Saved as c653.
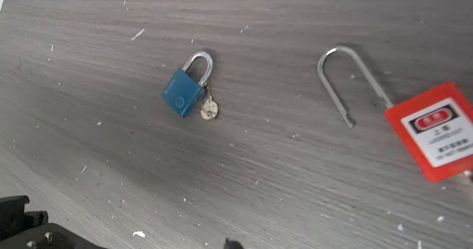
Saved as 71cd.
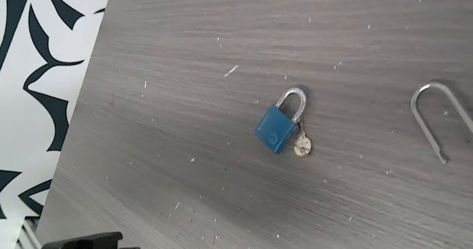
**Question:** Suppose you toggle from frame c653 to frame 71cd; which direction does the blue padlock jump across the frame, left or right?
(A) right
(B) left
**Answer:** A

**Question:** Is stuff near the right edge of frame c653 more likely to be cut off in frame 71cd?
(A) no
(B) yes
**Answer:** B

